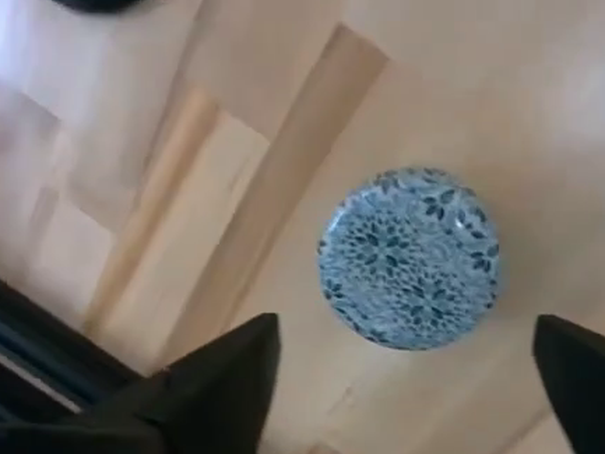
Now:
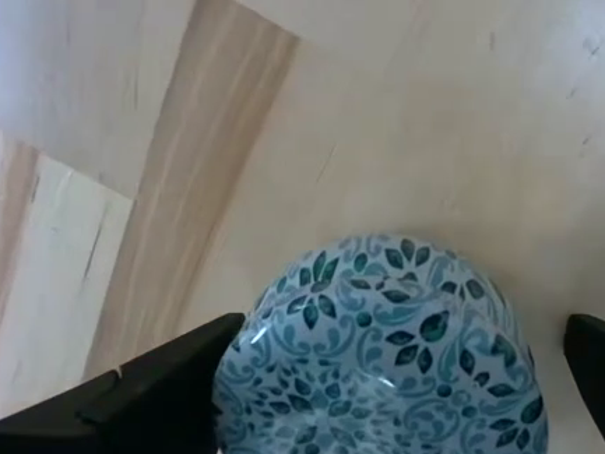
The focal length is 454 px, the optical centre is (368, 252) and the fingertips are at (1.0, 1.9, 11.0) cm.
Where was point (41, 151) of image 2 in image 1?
[221, 107]
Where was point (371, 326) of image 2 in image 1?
[415, 193]
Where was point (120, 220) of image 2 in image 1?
[260, 154]
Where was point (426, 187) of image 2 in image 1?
[449, 143]
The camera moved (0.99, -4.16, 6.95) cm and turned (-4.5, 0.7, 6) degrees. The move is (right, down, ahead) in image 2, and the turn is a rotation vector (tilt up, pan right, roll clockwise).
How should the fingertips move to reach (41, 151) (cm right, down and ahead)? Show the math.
Match in image 1: (221, 107)
Lens distortion: small
Corrected for the turn = (221, 107) rotated by (4.5, -0.7, -6) degrees = (194, 83)
Shift in x = 194 - 41 = 153 px
Pixels from centre = 194 - 368 = -174 px
Depth = (focal length * move right - pixels from centre * move ahead) / shift = (454 * 0.99 - (-174) * 6.95) / 153 = (449.46 - (-1209.3)) / 153 = 1658.76 / 153 = 10.8 cm
Right of the camera = (x - centre x) * depth / focal length = (41 - 368) * 10.8 / 454 = -7.8 cm
Down from the camera = (y - centre y) * depth / focal length = (151 - 252) * 10.8 / 454 = -2.4 cm
From the fingertips = (right, down, depth) - fingertips = (-7.8, -2.4, 10.8) - (1.0, 1.9, 11.0) = (-8.8, -4.3, -0.2) cm
Between the fingers? no
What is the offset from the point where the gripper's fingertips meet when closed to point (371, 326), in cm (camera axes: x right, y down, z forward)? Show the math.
Match in image 1: (415, 193)
Lens distortion: small
Corrected for the turn = (415, 193) rotated by (4.5, -0.7, -6) degrees = (402, 152)
Shift in y = 152 - 326 = -174 px
Pixels from centre = 152 - 252 = -100 px
Depth = (focal length * move down - pixels from centre * move ahead) / shift = (454 * (-4.16) - (-100) * 6.95) / (-174) = (-1888.64 - (-695)) / (-174) = -1193.64 / (-174) = 6.9 cm
Right of the camera = (x - centre x) * depth / focal length = (371 - 368) * 6.9 / 454 = 0.0 cm
Down from the camera = (y - centre y) * depth / focal length = (326 - 252) * 6.9 / 454 = 1.1 cm
From the fingertips = (right, down, depth) - fingertips = (0.0, 1.1, 6.9) - (1.0, 1.9, 11.0) = (-1.0, -0.8, -4.1) cm
Between the fingers? no
